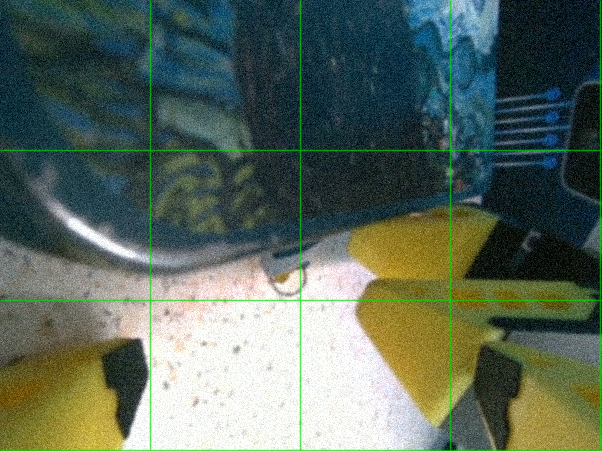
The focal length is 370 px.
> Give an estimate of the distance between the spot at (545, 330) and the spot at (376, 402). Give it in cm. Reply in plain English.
Close to 19.6 cm.
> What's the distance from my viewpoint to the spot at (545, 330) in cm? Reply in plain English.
Estimated at 8.9 cm.
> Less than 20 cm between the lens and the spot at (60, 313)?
yes
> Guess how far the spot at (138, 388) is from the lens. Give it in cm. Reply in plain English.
About 9.2 cm from the camera.
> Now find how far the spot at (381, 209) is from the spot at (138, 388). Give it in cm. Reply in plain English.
Around 7.5 cm.
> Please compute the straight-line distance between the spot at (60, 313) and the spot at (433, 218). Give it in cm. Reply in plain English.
The distance is about 14.0 cm.
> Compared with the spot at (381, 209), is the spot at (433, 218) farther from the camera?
yes
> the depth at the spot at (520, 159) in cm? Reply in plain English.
It's 61.4 cm away.
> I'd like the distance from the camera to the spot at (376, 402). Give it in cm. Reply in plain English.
25.8 cm or so.
